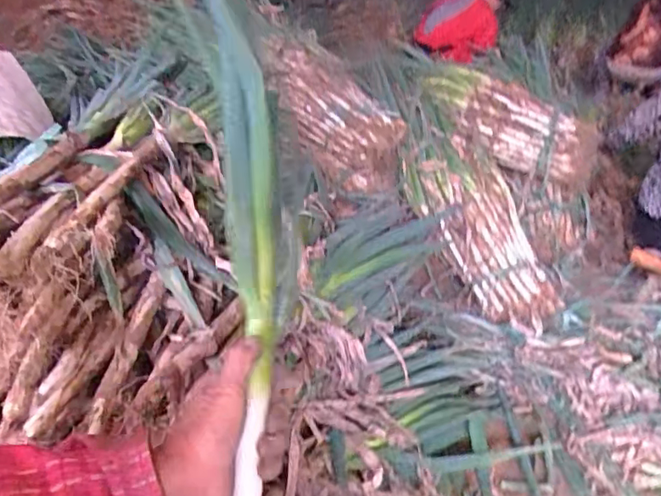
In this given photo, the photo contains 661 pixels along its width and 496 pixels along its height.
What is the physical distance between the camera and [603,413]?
1116 millimetres

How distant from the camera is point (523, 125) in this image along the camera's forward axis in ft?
5.10

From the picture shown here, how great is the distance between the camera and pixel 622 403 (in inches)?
44.65

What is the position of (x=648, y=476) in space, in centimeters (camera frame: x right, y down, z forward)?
(54.6, 39.1, 99.0)

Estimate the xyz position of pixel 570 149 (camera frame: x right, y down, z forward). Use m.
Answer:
(0.638, -0.261, 1.526)

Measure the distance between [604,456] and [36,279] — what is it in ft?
3.19

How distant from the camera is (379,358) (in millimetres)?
971

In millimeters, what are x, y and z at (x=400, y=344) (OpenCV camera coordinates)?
(127, 175, 1033)

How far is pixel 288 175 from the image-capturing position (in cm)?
99.3

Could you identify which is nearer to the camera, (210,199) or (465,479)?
(210,199)

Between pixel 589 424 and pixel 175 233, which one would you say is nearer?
pixel 175 233

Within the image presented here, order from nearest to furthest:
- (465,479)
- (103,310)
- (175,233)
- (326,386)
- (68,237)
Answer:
(68,237) < (103,310) < (175,233) < (326,386) < (465,479)

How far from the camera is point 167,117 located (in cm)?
90.7

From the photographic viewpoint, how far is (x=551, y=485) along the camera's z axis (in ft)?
3.21

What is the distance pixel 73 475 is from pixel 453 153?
4.420 feet

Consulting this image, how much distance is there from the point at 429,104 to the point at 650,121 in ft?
1.91

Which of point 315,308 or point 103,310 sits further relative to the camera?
point 315,308

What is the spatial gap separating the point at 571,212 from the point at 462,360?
0.75m

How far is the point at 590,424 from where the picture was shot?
1092 millimetres

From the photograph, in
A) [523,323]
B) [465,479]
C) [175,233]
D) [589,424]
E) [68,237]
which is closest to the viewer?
[68,237]

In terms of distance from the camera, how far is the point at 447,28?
2.68m

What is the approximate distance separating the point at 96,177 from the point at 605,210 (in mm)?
1535

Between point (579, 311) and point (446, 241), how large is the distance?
0.37 metres
